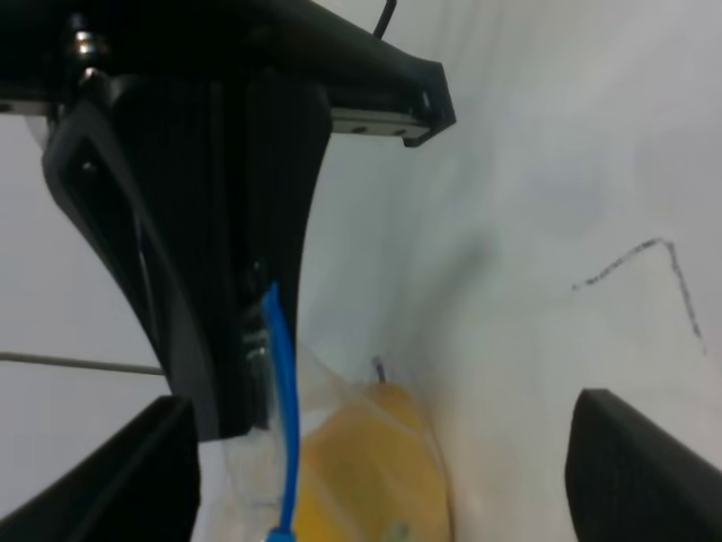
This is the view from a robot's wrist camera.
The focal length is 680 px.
Input: How far apart are point x=218, y=395 and point x=339, y=40 in real space, point to point?
Output: 7.9 centimetres
Input: Estimate the camera's range to point x=339, y=40.
Output: 14.6 centimetres
Input: Please tell me the depth of point x=121, y=334 as seen from the camera.
Output: 49.4 centimetres
Input: Quick one: depth of point x=106, y=177?
Output: 12.8 centimetres
Input: How much farther from the viewer is point x=234, y=279 than point x=142, y=454?
Output: 2.0 centimetres
Input: Estimate the camera's range to point x=172, y=464.
Output: 10.8 centimetres
Input: How far away does point x=218, y=395 sit from the point where this was shot?
Output: 11.4 centimetres
